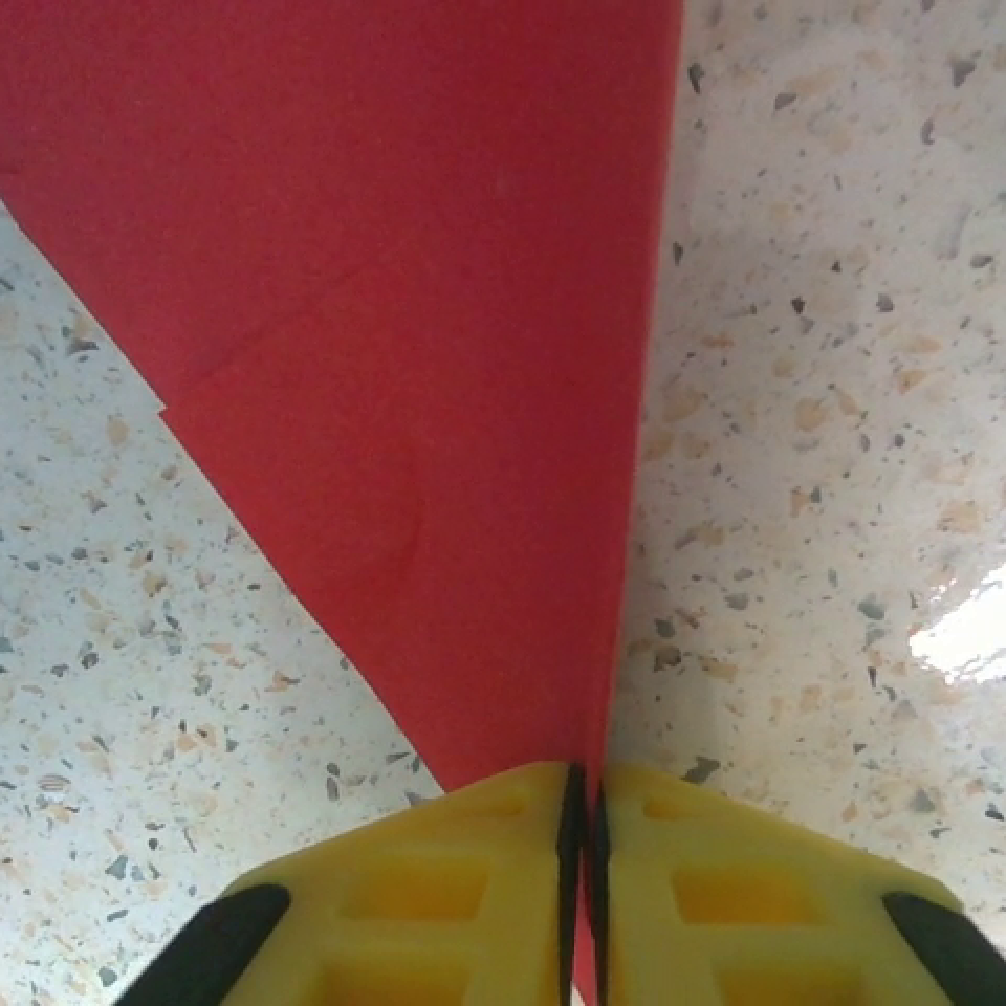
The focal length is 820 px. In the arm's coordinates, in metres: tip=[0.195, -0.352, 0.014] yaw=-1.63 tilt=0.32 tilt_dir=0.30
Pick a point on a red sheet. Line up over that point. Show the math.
Red sheet: pixel (357, 225)
Spot straight below the gripper: (589, 783)
Error right in the image ≈ -0.026 m
Error up in the image ≈ 0.064 m
Image right, in the arm's axes = (cos(yaw), sin(yaw)) = (cos(-1.63), sin(-1.63)) = (-0.059, -0.998)
Image up, in the arm's axes = (-sin(yaw), cos(yaw)) = (0.998, -0.059)
Move = error right · image right + error up · image up = -0.026 · (-0.059, -0.998) + 0.064 · (0.998, -0.059) = (0.065, 0.022) m
Target = tip + move = (0.195, -0.352) + (0.065, 0.022) = (0.260, -0.330) m
Length of the move = √(0.065² + 0.022²) = 0.069 m
Lined up to begin with (within 0.02 m)? 0.069 ≥ 0.02, so no
